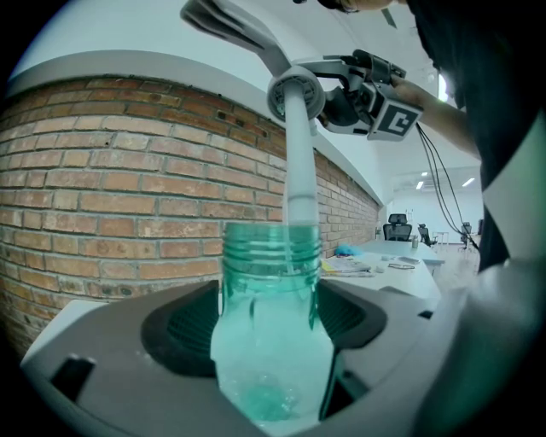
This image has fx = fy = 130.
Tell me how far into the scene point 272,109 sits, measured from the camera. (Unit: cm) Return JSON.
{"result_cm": 13.3}
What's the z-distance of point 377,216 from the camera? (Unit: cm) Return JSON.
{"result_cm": 226.0}
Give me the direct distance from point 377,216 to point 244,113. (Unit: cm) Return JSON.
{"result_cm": 298.6}
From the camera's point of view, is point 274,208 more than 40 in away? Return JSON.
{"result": false}
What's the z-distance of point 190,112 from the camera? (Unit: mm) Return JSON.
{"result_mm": 314}
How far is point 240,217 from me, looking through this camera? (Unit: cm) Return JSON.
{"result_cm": 43.6}
